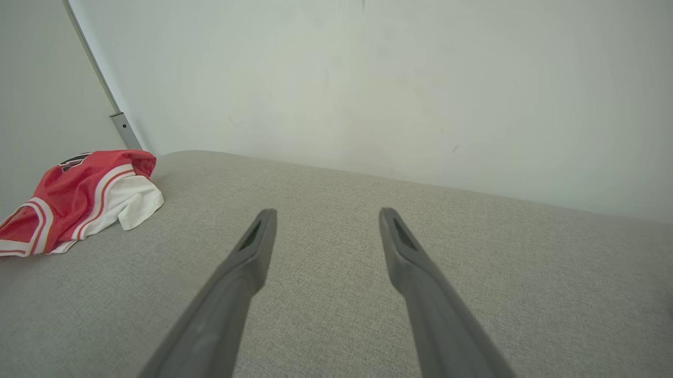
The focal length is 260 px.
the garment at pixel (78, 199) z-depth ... 13.0 inches.
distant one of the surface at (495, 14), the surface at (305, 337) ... The surface at (495, 14).
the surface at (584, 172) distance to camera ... 15.6 inches.
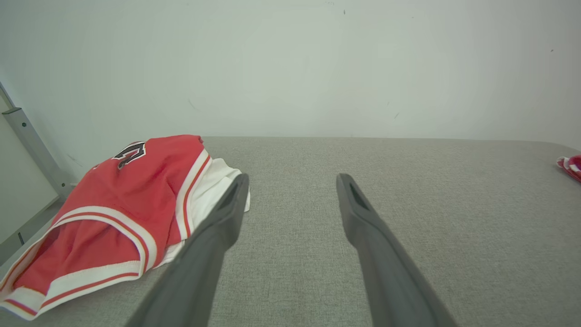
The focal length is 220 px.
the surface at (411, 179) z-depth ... 12.9 inches.
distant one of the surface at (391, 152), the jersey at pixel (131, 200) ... The surface at (391, 152).
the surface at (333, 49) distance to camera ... 20.7 inches.
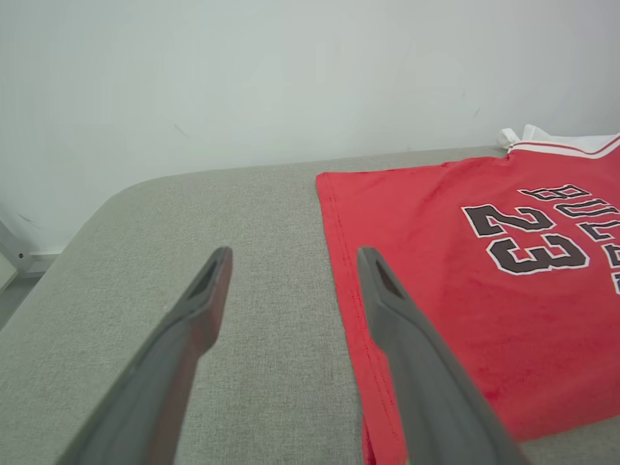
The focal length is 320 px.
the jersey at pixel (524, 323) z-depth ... 9.1 inches.
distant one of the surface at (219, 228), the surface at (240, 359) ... The surface at (219, 228).
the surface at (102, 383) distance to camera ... 8.7 inches.
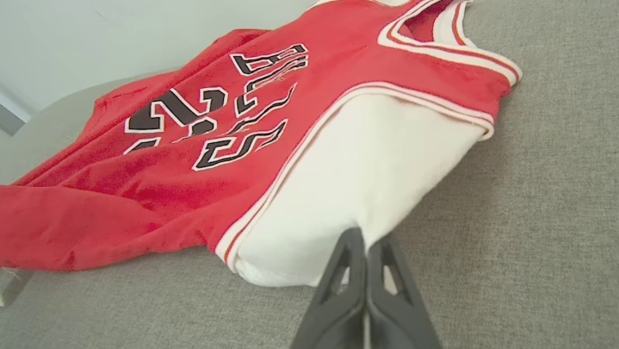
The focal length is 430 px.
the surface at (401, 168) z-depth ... 5.3 inches.
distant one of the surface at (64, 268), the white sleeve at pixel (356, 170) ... The surface at (64, 268).
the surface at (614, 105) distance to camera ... 6.9 inches.
